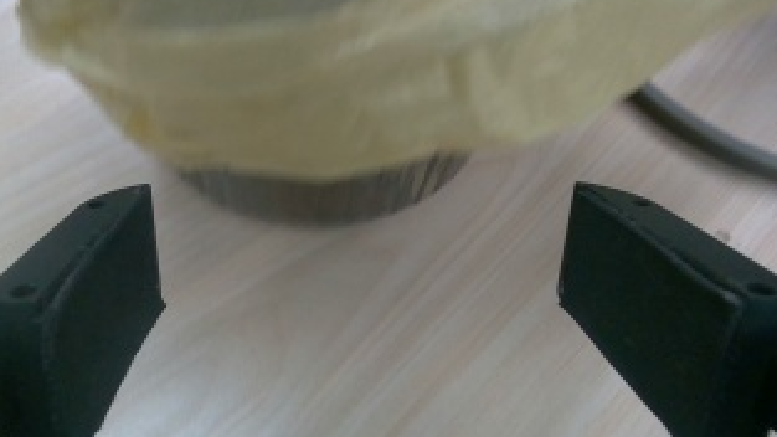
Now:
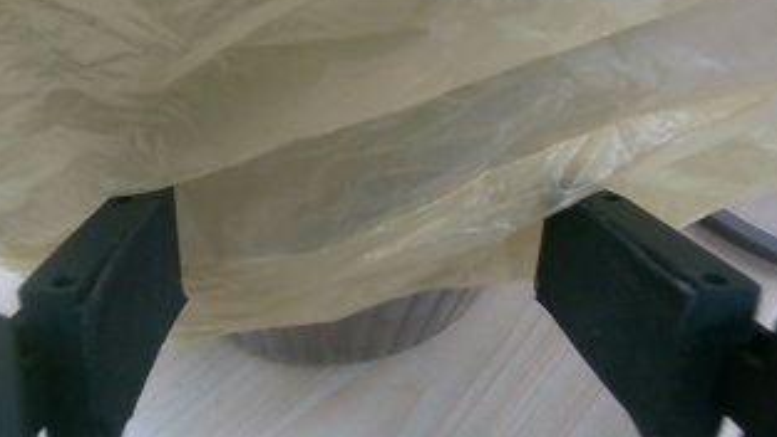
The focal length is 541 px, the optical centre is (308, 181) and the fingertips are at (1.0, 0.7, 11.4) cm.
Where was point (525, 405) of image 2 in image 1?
[494, 269]
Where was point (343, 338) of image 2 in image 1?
[326, 203]
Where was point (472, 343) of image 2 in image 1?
[449, 214]
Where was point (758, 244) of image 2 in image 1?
[689, 128]
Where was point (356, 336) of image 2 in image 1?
[338, 201]
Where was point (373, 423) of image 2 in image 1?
[346, 281]
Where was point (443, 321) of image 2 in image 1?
[423, 192]
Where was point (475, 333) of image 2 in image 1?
[452, 205]
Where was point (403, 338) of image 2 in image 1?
[383, 206]
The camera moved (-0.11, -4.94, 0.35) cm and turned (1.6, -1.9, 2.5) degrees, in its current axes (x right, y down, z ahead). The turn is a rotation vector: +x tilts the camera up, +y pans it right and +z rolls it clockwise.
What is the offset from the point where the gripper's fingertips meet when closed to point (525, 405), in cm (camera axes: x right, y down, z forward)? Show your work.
Match in image 1: (494, 269)
Lens distortion: small
Corrected for the turn = (494, 269) rotated by (-1.6, 1.9, -2.5) degrees = (519, 277)
Disparity in y = 277 - 405 = -128 px
Pixels from centre = 277 - 181 = 96 px
Depth = (focal length * move down - pixels from centre * move ahead) / disparity = (541 * (-4.94) - 96 * 0.35) / (-128) = (-2672.54 - 33.6) / (-128) = -2706.14 / (-128) = 21.1 cm
Right of the camera = (x - centre x) * depth / focal length = (525 - 308) * 21.1 / 541 = 8.5 cm
Down from the camera = (y - centre y) * depth / focal length = (405 - 181) * 21.1 / 541 = 8.7 cm
Offset = (right, down, depth) - fingertips = (8.5, 8.7, 21.1) - (1.0, 0.7, 11.4) = (7.5, 8.0, 9.7) cm
If I closed now, would that point be between the fingertips? no
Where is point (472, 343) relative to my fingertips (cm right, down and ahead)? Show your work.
Match in image 1: (449, 214)
Lens distortion: small
Corrected for the turn = (449, 214) rotated by (-1.6, 1.9, -2.5) degrees = (470, 223)
Disparity in y = 223 - 343 = -120 px
Pixels from centre = 223 - 181 = 42 px
Depth = (focal length * move down - pixels from centre * move ahead) / disparity = (541 * (-4.94) - 42 * 0.35) / (-120) = (-2672.54 - 14.7) / (-120) = -2687.24 / (-120) = 22.4 cm
Right of the camera = (x - centre x) * depth / focal length = (472 - 308) * 22.4 / 541 = 6.8 cm
Down from the camera = (y - centre y) * depth / focal length = (343 - 181) * 22.4 / 541 = 6.7 cm
Offset = (right, down, depth) - fingertips = (6.8, 6.7, 22.4) - (1.0, 0.7, 11.4) = (5.8, 6.0, 11.0) cm
If I closed now, would that point be between the fingertips? no
